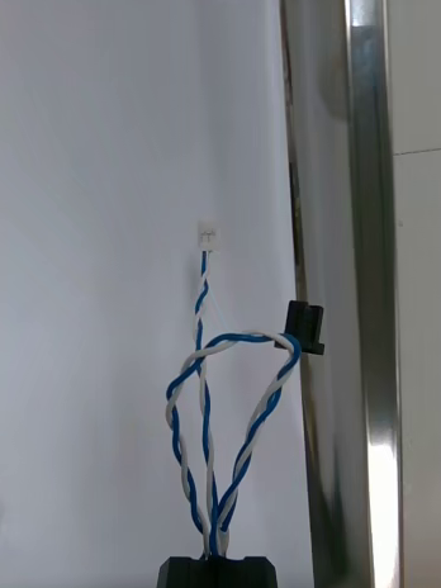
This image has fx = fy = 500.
Input: I need to know which of point (235,503) and the metal tray at (374,303) is farther from the camera.
Output: Point (235,503)
Input: So how far away from us is point (440,70) in this picture?
Output: Around 16.4cm
Input: Report the depth value at point (249,465).
Output: Around 17.8cm
Input: I'm wondering how far point (249,465) is from point (15,307).
Output: Around 9.8cm
Input: I'd like the distance from the camera to point (306,184).
Output: Around 16.4cm
Input: What is the depth value of point (171,8)?
Output: Around 15.5cm
Input: What depth does the camera see point (15,307) at?
Output: Around 16.6cm
